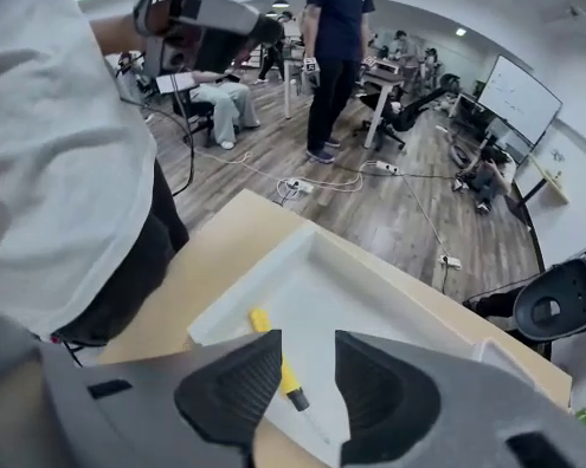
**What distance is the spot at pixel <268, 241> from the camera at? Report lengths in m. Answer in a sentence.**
The camera depth at the spot at pixel <268, 241> is 0.257 m.

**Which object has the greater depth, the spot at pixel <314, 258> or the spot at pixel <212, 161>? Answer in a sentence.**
Between the spot at pixel <212, 161> and the spot at pixel <314, 258>, the one that lies farther from the camera is the spot at pixel <212, 161>.

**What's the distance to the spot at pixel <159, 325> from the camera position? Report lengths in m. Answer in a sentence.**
The depth of the spot at pixel <159, 325> is 0.192 m.

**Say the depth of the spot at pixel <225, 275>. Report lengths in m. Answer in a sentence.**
Along the camera's viewing axis, the spot at pixel <225, 275> is 0.230 m out.

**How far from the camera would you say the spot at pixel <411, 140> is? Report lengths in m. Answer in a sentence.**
Along the camera's viewing axis, the spot at pixel <411, 140> is 2.030 m out.

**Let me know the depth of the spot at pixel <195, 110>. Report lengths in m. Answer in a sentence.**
From the lens, the spot at pixel <195, 110> is about 1.474 m away.

